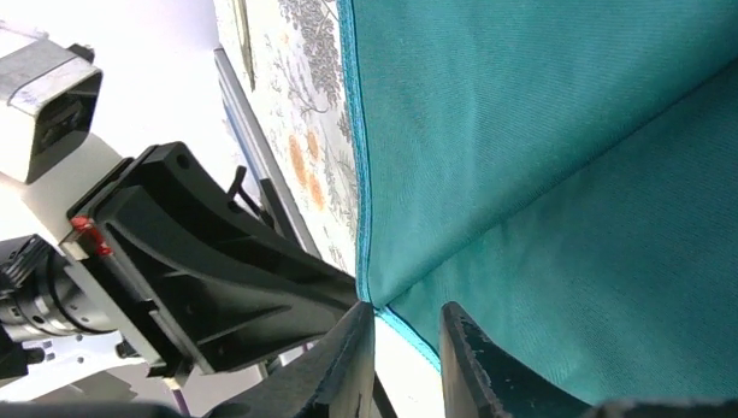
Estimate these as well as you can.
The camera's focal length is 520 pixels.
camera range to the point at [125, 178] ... 0.238 m
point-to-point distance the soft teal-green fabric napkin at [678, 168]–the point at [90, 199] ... 0.225 m
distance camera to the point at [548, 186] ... 0.133 m
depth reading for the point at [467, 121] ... 0.156 m
